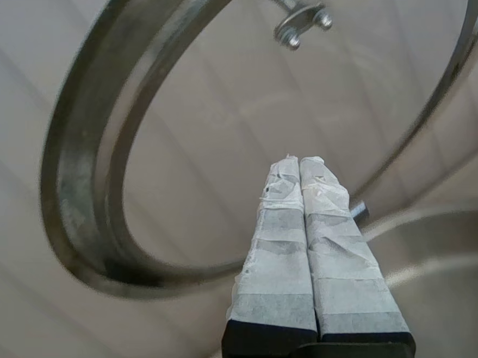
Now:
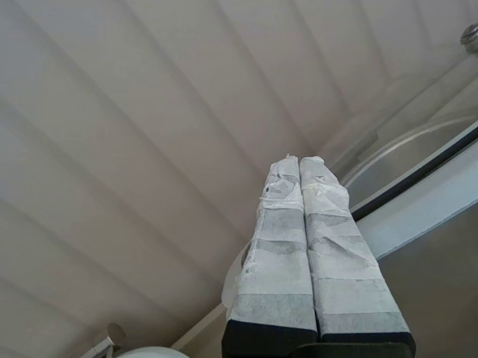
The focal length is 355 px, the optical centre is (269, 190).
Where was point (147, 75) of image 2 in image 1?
[140, 141]
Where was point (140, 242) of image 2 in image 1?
[118, 301]
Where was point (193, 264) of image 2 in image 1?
[172, 327]
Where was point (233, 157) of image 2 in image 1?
[221, 223]
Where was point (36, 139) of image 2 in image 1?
[22, 196]
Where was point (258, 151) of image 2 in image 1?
[248, 218]
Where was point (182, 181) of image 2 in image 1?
[168, 243]
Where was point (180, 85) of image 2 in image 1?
[173, 152]
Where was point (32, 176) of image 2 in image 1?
[14, 231]
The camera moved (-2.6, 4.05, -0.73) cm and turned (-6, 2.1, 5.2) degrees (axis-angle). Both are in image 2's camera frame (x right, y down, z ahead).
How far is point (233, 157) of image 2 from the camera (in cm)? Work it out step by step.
In image 1: (221, 223)
Lens distortion: small
Without the rotation = (221, 223) rotated by (6, -2.1, -5.2) degrees = (209, 191)
Shift in y = 191 - 157 = 34 px
Pixels from centre = 191 - 190 = 1 px
Depth = (focal length × move down - pixels from centre × move ahead) / shift = (355 × 4.05 - 1 × (-0.73)) / 34 = (1437.75 - (-0.73)) / 34 = 1438.48 / 34 = 42.3 cm
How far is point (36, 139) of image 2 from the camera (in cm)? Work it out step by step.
In image 1: (22, 196)
Lens distortion: small
Without the rotation = (22, 196) rotated by (6, -2.1, -5.2) degrees = (2, 182)
Shift in y = 182 - 139 = 43 px
Pixels from centre = 182 - 190 = -8 px
Depth = (focal length × move down - pixels from centre × move ahead) / shift = (355 × 4.05 - (-8) × (-0.73)) / 43 = (1437.75 - 5.84) / 43 = 1431.91 / 43 = 33.3 cm
